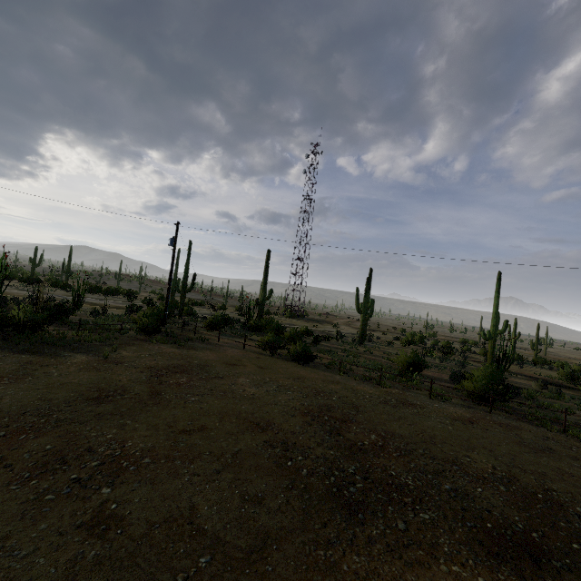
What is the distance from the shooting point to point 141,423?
781cm

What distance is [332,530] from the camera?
489 centimetres

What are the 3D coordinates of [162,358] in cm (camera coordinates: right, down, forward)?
(-673, 357, 1533)

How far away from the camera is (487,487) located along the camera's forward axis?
681 cm

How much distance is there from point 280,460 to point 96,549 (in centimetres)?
375

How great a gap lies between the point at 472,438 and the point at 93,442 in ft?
37.0

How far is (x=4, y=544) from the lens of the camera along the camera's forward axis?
3.94 meters

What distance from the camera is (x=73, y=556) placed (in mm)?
3889

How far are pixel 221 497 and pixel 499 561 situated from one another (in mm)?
4770

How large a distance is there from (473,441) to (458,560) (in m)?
5.96

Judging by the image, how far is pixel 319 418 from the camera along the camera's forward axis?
9680mm

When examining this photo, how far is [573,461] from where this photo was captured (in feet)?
30.0

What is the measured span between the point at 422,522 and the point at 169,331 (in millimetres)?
22176

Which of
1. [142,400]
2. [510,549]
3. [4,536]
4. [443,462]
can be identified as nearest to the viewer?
[4,536]

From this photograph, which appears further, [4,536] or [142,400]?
[142,400]

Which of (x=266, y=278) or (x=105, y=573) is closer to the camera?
(x=105, y=573)

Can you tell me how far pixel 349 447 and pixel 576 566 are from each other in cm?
441

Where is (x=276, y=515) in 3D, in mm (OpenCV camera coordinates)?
(-246, 3922, 5070)

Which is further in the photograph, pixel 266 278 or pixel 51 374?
pixel 266 278

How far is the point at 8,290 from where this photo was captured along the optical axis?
3544 centimetres

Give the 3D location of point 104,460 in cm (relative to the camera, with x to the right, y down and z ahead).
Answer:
(-382, 350, 597)

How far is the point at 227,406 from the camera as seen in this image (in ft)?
31.7

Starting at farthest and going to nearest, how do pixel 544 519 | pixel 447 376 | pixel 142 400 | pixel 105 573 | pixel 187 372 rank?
pixel 447 376, pixel 187 372, pixel 142 400, pixel 544 519, pixel 105 573
